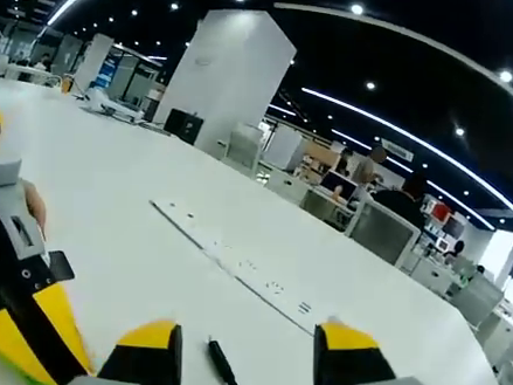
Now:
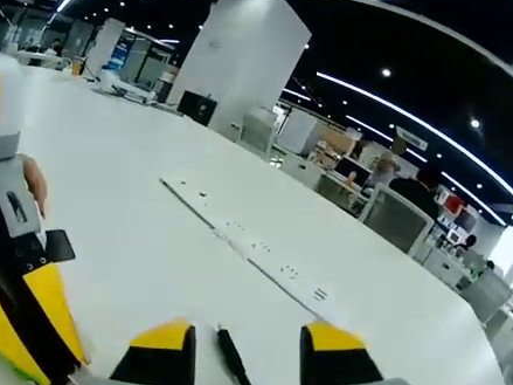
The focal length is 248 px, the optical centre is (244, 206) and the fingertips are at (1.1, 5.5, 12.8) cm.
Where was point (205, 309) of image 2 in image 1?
[197, 324]
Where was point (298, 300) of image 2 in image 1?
[284, 313]
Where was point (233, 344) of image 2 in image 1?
[222, 354]
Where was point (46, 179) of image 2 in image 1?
[45, 203]
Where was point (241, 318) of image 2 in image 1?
[231, 331]
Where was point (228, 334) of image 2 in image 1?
[218, 345]
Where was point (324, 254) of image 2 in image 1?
[308, 270]
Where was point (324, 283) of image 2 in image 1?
[308, 297]
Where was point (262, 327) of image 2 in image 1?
[249, 339]
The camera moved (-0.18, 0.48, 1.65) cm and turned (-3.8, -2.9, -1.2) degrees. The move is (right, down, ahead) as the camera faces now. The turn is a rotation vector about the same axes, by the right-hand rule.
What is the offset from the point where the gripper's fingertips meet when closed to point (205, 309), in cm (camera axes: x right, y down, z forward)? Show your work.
In image 1: (197, 324)
Lens distortion: too large to triangulate
Estimated depth ≈ 16.3 cm
Right of the camera ≈ -2.8 cm
Down from the camera ≈ 7.3 cm
Offset = (right, down, depth) − fingertips = (-2.8, 7.3, 16.3) − (1.1, 5.5, 12.8) = (-3.9, 1.8, 3.5) cm
Would the fingertips close on that exact spot? no
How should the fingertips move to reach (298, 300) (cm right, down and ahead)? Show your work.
In image 1: (284, 313)
Lens distortion: small
With the camera's turn undone = (284, 313) rotated by (3.8, 2.9, 1.2) degrees = (294, 296)
Parallax in x = 294 − 298 = -4 px, too small to triangulate
Estimated depth ≈ 22.0 cm
Right of the camera ≈ 5.2 cm
Down from the camera ≈ 8.9 cm
Offset = (right, down, depth) − fingertips = (5.2, 8.9, 22.0) − (1.1, 5.5, 12.8) = (4.1, 3.4, 9.2) cm
Would the fingertips close on that exact spot? no
